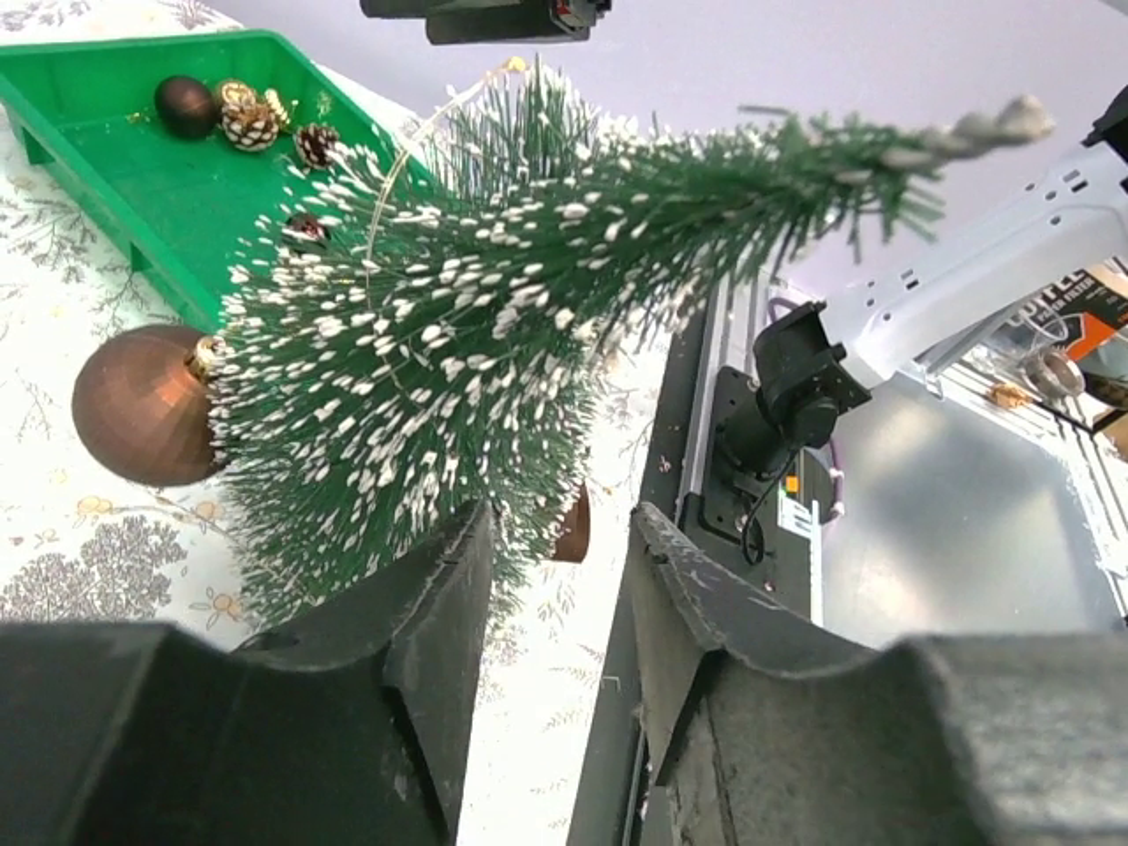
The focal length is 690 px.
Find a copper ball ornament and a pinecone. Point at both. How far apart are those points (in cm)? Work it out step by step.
Copper ball ornament: pixel (185, 104), depth ≈ 56.4 cm
Pinecone: pixel (249, 124), depth ≈ 59.3 cm
Difference in the image plane ≈ 4.0 cm
Depth difference = 59.3 - 56.4 = 2.9 cm
Distance = √(difference in the image plane² + depth difference²) = √(4.0² + 2.9²) = 4.9 cm
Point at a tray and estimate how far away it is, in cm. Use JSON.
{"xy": [173, 201], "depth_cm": 54.2}
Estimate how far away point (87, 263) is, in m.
0.482
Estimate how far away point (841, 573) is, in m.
0.592
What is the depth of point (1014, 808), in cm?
2.9
